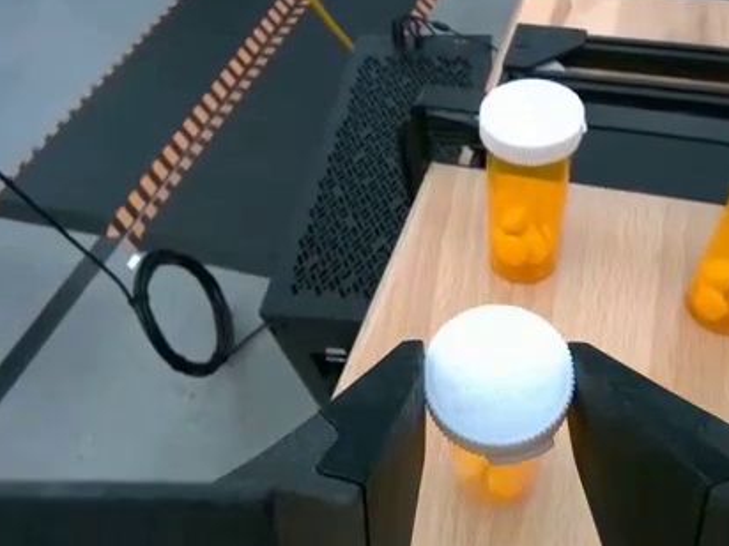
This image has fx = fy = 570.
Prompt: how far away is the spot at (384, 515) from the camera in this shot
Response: 72mm.

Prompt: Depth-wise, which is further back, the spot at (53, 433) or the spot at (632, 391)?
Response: The spot at (53, 433).

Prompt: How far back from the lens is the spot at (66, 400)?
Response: 1369mm.

